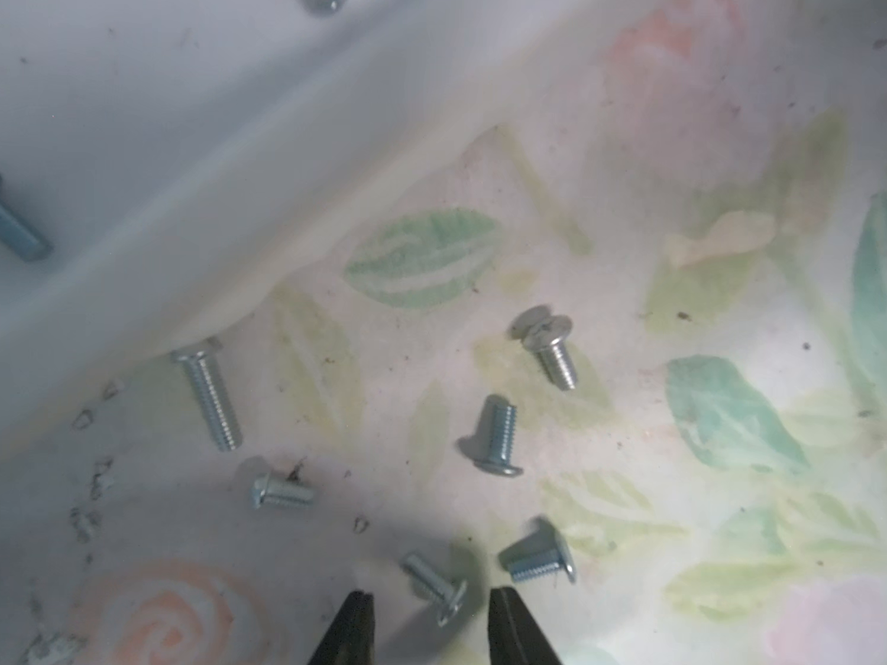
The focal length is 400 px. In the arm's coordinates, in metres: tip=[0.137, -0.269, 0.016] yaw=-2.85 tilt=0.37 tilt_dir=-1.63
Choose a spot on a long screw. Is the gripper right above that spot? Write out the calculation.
Long screw: pixel (447, 591)
Spot straight below the gripper: (430, 577)
Gap right in the image: about 0.004 m
Gap up in the image: about -0.003 m
Image right, in the arm's axes = (cos(yaw), sin(yaw)) = (cos(-2.85), sin(-2.85)) = (-0.958, -0.287)
Image up, in the arm's axes = (-sin(yaw), cos(yaw)) = (0.287, -0.958)
Move = gap right * image right + gap up * image up = 0.004 * (-0.958, -0.287) + (-0.003) * (0.287, -0.958) = (-0.005, 0.002) m
Goal = tip + move = (0.137, -0.269) + (-0.005, 0.002) = (0.132, -0.267) m
Distance to move = sqrt((-0.005)^2 + 0.002^2) = 0.005 m
Lined up (within 0.02 m)? 0.005 < 0.02, so yes
